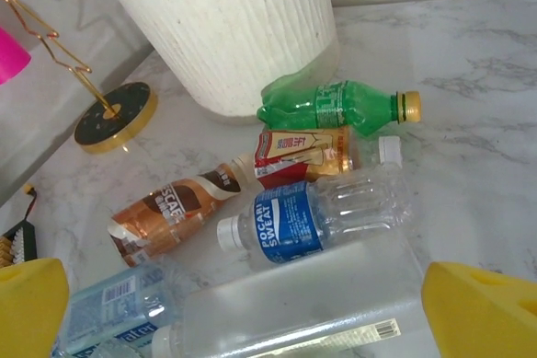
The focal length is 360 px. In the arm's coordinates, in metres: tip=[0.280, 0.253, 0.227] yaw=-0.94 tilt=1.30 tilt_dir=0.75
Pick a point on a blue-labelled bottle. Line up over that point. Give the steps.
Blue-labelled bottle: at (316, 215)
Where the gripper would land: below the picture
Offset right in the picture: about -0.004 m
Offset up in the picture: about 0.123 m
Picture right, in the arm's axes = (cos(yaw), sin(yaw)) = (cos(-0.94), sin(-0.94)) = (0.590, -0.808)
Picture up, in the arm's axes = (-sin(yaw), cos(yaw)) = (0.808, 0.590)
Move = offset right * picture right + offset up * picture up = -0.004 * (0.590, -0.808) + 0.123 * (0.808, 0.590) = (0.097, 0.076) m
Target = tip + move = (0.280, 0.253) + (0.097, 0.076) = (0.377, 0.329) m
Length of the move = sqrt(0.097^2 + 0.076^2) = 0.123 m
Already lined up (within 0.02 m)? 0.123 >= 0.02, so no
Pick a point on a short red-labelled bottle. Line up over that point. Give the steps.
Short red-labelled bottle: at (302, 154)
Where the gripper would land: below the picture
Offset right in the picture: about -0.006 m
Offset up in the picture: about 0.192 m
Picture right, in the arm's axes = (cos(yaw), sin(yaw)) = (cos(-0.94), sin(-0.94)) = (0.590, -0.808)
Picture up, in the arm's axes = (-sin(yaw), cos(yaw)) = (0.808, 0.590)
Move = offset right * picture right + offset up * picture up = -0.006 * (0.590, -0.808) + 0.192 * (0.808, 0.590) = (0.152, 0.118) m
Target = tip + move = (0.280, 0.253) + (0.152, 0.118) = (0.432, 0.371) m
Length of the move = sqrt(0.152^2 + 0.118^2) = 0.192 m
Already lined up (within 0.02 m)? 0.192 >= 0.02, so no
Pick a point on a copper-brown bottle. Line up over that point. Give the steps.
Copper-brown bottle: at (174, 211)
Where the gripper would land: below the picture
Offset right in the picture: about -0.141 m
Offset up in the picture: about 0.172 m
Picture right, in the arm's axes = (cos(yaw), sin(yaw)) = (cos(-0.94), sin(-0.94)) = (0.590, -0.808)
Picture up, in the arm's axes = (-sin(yaw), cos(yaw)) = (0.808, 0.590)
Move = offset right * picture right + offset up * picture up = -0.141 * (0.590, -0.808) + 0.172 * (0.808, 0.590) = (0.056, 0.215) m
Target = tip + move = (0.280, 0.253) + (0.056, 0.215) = (0.336, 0.468) m
Length of the move = sqrt(0.056^2 + 0.215^2) = 0.222 m
Already lined up (within 0.02 m)? 0.222 >= 0.02, so no
